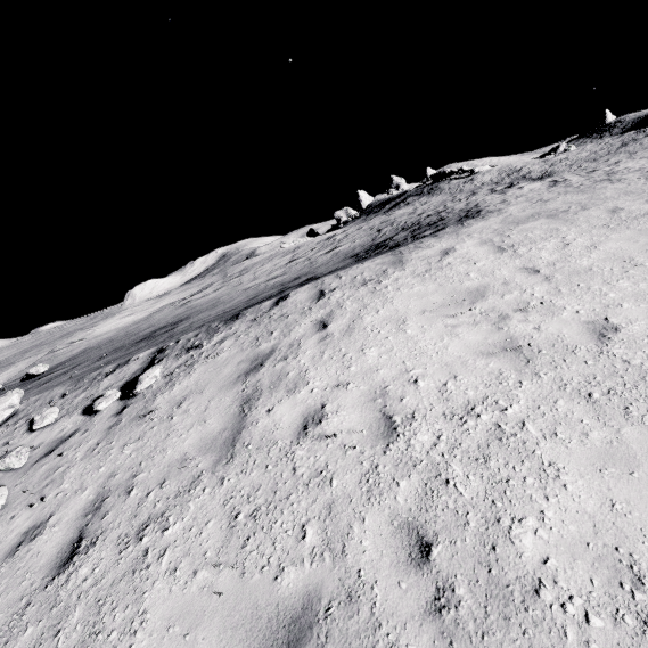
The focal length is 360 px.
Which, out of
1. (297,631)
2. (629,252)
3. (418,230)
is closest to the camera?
(297,631)

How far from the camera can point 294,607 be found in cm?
299

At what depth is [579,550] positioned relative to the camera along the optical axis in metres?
2.81

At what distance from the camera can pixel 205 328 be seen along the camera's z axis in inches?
339

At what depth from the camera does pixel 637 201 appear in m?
9.48

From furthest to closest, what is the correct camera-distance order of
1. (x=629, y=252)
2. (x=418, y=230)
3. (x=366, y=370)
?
(x=418, y=230) > (x=629, y=252) > (x=366, y=370)

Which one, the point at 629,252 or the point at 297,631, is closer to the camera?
the point at 297,631

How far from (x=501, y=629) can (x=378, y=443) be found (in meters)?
1.93

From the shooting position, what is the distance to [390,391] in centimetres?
486

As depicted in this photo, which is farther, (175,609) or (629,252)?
(629,252)

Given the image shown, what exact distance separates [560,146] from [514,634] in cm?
7397

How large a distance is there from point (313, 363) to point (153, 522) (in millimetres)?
3077

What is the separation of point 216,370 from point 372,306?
3.20 meters

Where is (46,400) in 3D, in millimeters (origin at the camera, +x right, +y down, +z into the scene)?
(-6487, 1787, 8151)

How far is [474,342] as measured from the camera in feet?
18.0

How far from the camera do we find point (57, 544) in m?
4.36

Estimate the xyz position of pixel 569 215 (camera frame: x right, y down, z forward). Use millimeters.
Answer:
(6136, -2688, 9522)

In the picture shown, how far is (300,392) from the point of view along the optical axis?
5.41 meters

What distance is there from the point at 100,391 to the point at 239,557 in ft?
19.2

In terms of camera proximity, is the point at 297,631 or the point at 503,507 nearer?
the point at 297,631

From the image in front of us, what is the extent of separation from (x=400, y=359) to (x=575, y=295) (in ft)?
10.2

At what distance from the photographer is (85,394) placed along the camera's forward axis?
7.74m

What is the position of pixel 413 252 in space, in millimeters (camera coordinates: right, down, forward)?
(2257, -1800, 9426)
